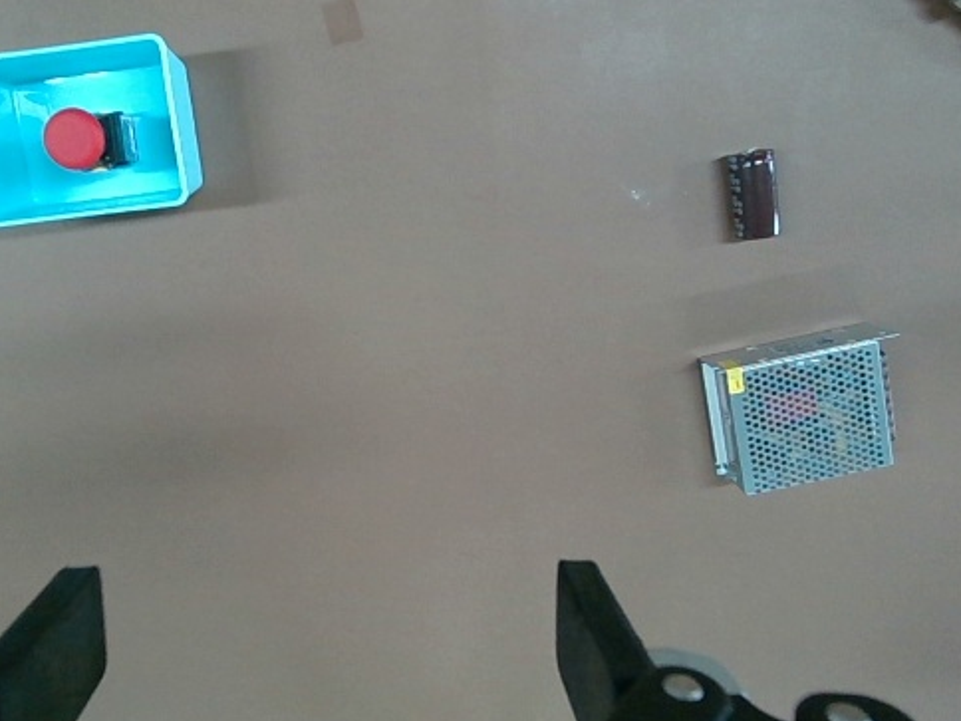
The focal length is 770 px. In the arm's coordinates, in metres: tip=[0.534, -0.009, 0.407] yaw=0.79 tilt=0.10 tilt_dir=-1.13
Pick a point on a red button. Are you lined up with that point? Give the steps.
Red button: pixel (74, 138)
Going straight down, the gripper lands at: (389, 270)
Gap right in the picture ≈ -0.196 m
Gap up in the picture ≈ 0.101 m
Picture right, in the arm's axes = (cos(yaw), sin(yaw)) = (cos(0.79), sin(0.79)) = (0.704, 0.710)
Picture up, in the arm's axes = (-sin(yaw), cos(yaw)) = (-0.710, 0.704)
Move = gap right * picture right + gap up * picture up = -0.196 * (0.704, 0.710) + 0.101 * (-0.710, 0.704) = (-0.210, -0.068) m
Target = tip + move = (0.534, -0.009) + (-0.210, -0.068) = (0.324, -0.077) m
Distance to move = sqrt((-0.210)^2 + (-0.068)^2) = 0.221 m
Lined up (within 0.02 m)? 0.221 >= 0.02, so no
